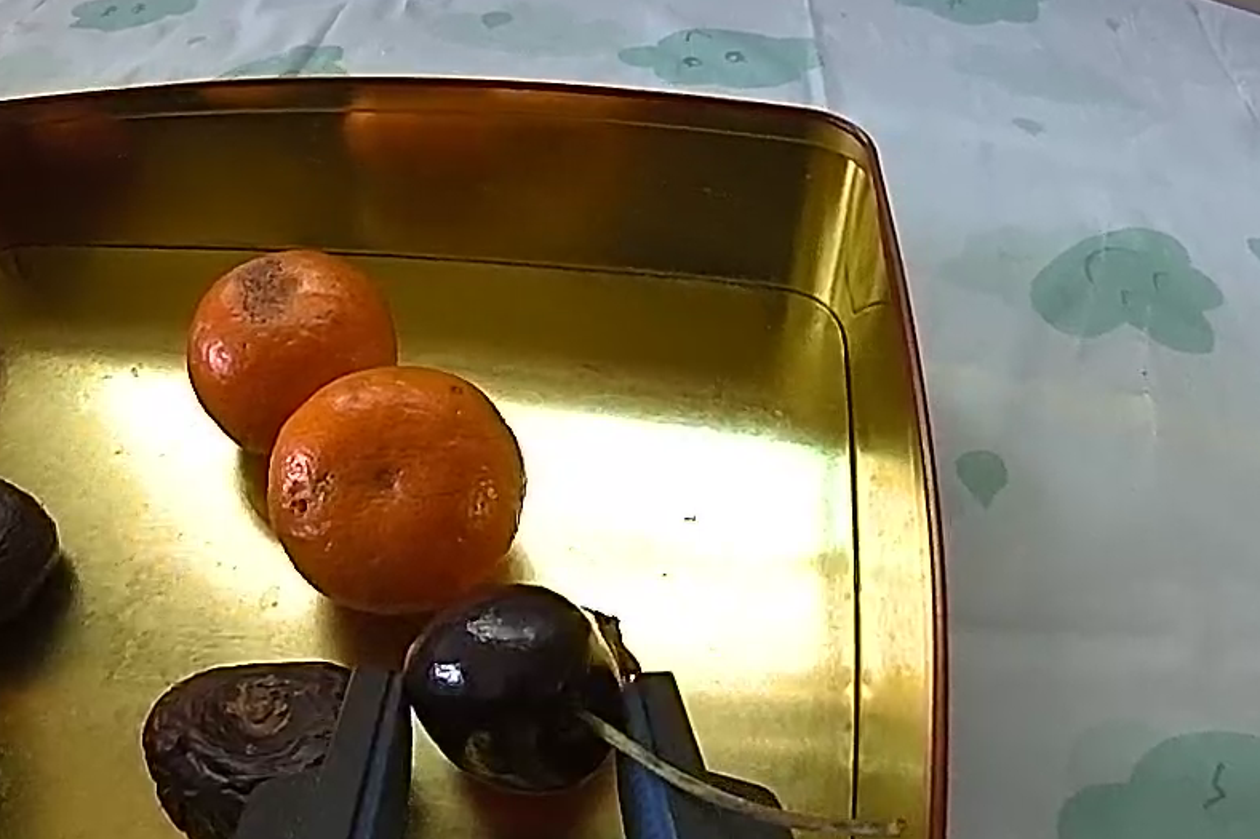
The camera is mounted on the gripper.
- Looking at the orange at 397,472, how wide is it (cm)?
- about 4.1cm
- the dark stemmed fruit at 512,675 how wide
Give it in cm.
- about 2.4cm
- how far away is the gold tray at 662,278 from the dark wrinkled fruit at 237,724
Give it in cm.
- about 14.1cm
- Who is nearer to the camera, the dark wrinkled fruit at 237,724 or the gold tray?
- the dark wrinkled fruit
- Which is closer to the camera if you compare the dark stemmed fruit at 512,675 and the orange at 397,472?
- the dark stemmed fruit
